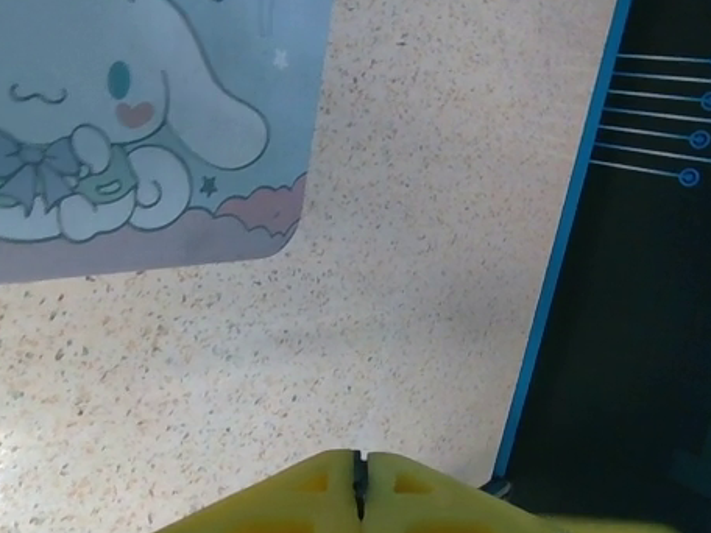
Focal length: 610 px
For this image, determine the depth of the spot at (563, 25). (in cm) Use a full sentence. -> Relative to the camera, the spot at (563, 25) sits at a depth of 48.4 centimetres.
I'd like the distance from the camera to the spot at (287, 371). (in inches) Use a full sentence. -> From the lens, the spot at (287, 371) is about 12.9 inches away.
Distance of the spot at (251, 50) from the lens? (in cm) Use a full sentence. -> From the viewpoint of this photo, the spot at (251, 50) is 16.1 centimetres away.
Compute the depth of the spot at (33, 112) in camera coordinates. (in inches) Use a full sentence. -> Relative to the camera, the spot at (33, 112) sits at a depth of 4.9 inches.
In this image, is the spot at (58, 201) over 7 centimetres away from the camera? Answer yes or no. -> Yes.
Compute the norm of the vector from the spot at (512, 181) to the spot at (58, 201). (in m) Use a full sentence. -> The spot at (58, 201) lies at a distance from the spot at (512, 181) of about 0.402 metres.
